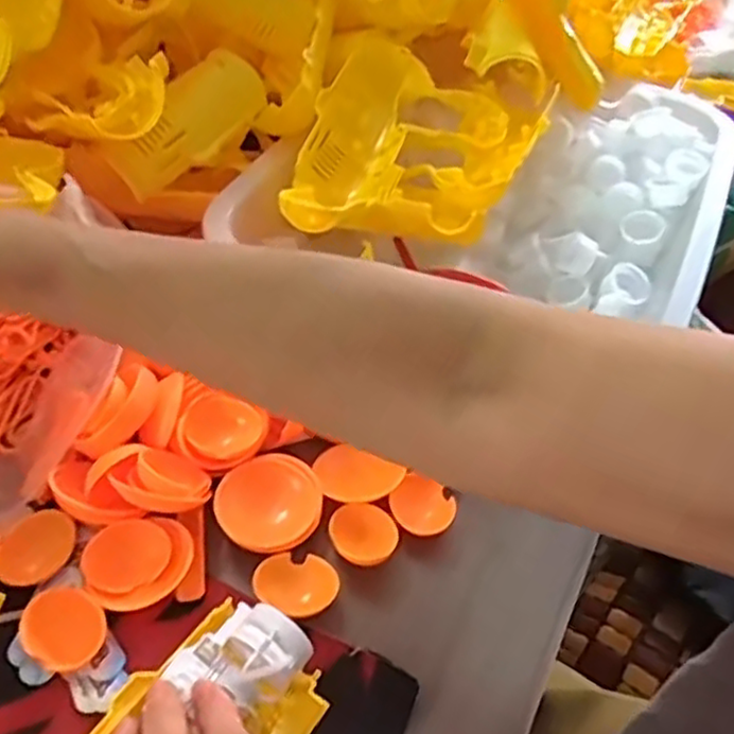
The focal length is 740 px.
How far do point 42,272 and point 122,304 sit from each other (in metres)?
0.031

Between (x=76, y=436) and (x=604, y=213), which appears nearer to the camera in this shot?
(x=76, y=436)

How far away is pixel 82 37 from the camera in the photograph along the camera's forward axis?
0.469 m

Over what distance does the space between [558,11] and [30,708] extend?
0.565 meters

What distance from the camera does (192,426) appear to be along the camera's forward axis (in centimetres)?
40.4

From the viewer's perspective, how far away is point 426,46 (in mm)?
636

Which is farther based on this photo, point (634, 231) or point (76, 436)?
point (634, 231)

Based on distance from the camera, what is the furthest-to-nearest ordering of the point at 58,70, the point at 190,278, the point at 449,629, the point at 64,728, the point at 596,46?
the point at 596,46, the point at 58,70, the point at 449,629, the point at 64,728, the point at 190,278

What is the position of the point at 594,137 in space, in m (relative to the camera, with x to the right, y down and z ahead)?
(0.174, -0.176, 0.565)

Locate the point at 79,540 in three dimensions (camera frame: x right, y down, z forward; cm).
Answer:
(-15.4, 9.3, 39.5)

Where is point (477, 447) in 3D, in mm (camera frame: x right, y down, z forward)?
(39, 28, 259)

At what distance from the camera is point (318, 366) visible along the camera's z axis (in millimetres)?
270

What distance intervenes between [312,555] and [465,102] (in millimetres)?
337

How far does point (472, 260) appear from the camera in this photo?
536 millimetres

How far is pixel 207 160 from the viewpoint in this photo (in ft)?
1.624

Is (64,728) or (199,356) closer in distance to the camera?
(199,356)

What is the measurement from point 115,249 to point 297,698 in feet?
0.718

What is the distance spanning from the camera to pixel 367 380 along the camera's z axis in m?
0.268

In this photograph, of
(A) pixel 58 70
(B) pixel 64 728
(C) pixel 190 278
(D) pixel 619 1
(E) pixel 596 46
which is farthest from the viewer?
(D) pixel 619 1

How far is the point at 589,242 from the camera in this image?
1.663 ft

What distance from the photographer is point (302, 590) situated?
38.2 centimetres

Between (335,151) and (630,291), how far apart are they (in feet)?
0.724

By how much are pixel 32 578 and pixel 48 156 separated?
23.7cm
